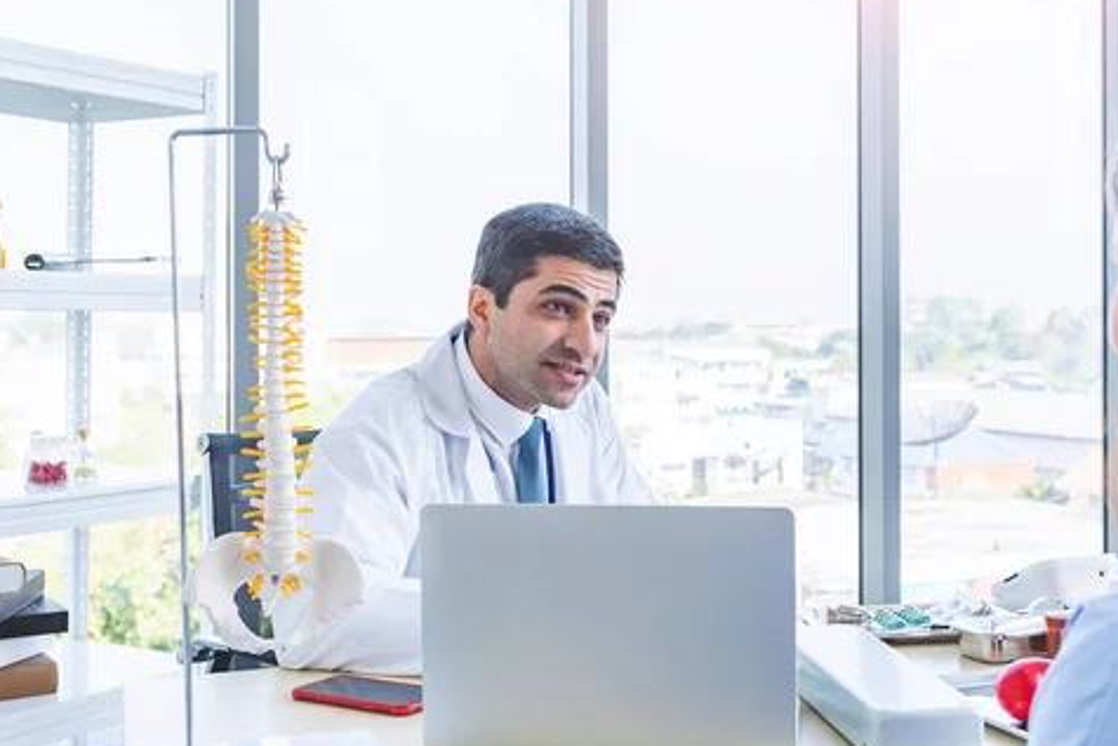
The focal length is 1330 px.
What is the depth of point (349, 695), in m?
1.528
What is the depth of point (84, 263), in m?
2.324
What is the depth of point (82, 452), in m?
2.405
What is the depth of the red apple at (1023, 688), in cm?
148.6
